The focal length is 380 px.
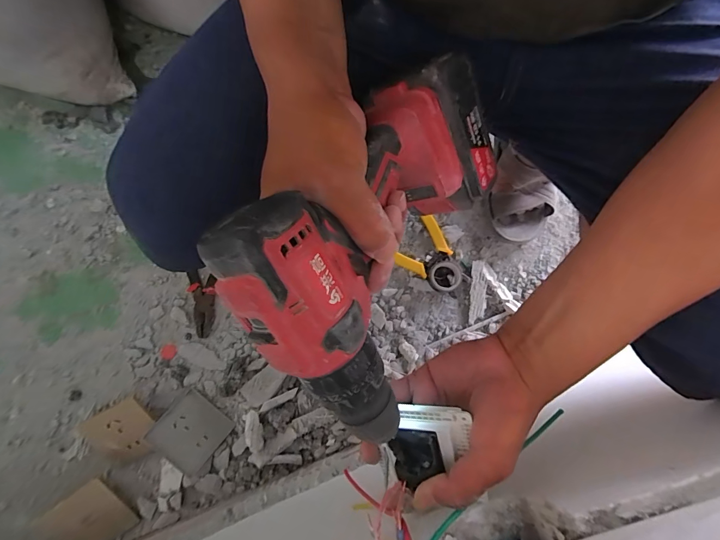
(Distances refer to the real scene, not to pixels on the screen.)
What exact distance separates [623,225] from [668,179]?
1.28 inches

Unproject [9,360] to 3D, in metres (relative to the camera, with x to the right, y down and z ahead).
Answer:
(-0.517, 0.134, 0.561)

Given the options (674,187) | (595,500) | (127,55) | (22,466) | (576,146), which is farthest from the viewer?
(127,55)

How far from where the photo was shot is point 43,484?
522mm

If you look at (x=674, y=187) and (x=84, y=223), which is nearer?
(x=674, y=187)

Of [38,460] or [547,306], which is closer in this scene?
[547,306]

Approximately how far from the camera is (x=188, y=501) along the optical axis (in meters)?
0.52

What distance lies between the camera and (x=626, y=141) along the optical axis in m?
0.29

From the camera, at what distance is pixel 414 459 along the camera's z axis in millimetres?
264

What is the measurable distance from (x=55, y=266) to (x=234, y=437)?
386mm

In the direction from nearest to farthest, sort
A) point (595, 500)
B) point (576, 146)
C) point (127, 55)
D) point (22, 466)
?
1. point (595, 500)
2. point (576, 146)
3. point (22, 466)
4. point (127, 55)

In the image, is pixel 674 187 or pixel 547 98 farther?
pixel 547 98

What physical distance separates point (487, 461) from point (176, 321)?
0.49m

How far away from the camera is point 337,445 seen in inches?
20.58

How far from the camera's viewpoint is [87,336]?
0.57 m

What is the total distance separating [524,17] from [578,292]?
18.0 centimetres

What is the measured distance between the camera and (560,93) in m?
0.30

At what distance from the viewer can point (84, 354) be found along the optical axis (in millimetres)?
567

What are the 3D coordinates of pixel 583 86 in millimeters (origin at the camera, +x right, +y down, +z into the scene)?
(175, -144, 298)

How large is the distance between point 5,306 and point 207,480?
0.40 meters

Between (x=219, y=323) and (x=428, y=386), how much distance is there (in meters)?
0.39

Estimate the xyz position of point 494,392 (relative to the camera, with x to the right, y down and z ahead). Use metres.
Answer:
(0.093, 0.085, 0.264)

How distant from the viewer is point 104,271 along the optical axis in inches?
23.28
